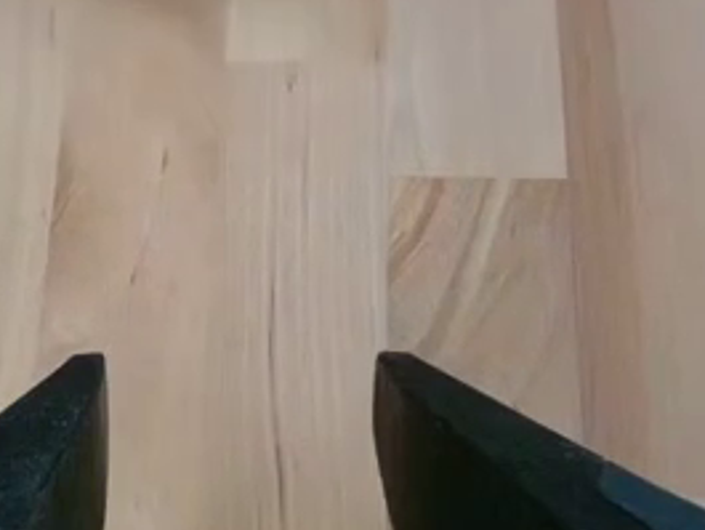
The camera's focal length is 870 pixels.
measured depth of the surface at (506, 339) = 228 mm.
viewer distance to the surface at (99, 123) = 237 mm.
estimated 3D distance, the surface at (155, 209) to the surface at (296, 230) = 39 mm.
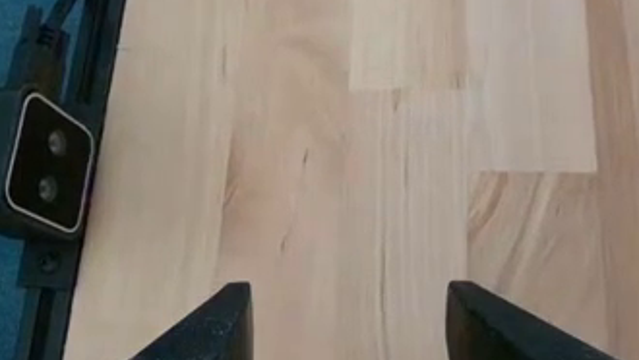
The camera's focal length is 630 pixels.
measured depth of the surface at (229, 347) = 80 mm.
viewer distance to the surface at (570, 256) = 220 mm.
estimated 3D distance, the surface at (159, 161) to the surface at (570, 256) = 159 mm.
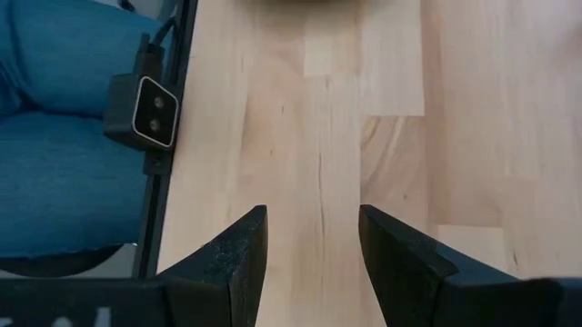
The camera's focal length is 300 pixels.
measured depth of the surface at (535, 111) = 206 mm.
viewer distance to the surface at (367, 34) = 238 mm.
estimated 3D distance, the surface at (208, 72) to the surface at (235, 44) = 34 mm.
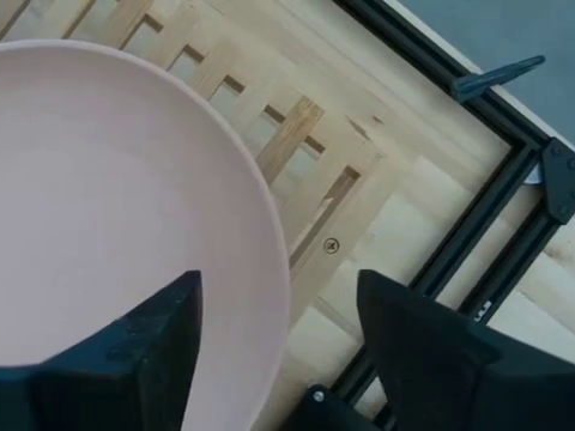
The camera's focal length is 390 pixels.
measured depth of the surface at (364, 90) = 393 mm.
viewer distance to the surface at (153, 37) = 208 mm.
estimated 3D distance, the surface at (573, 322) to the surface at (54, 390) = 498 mm.
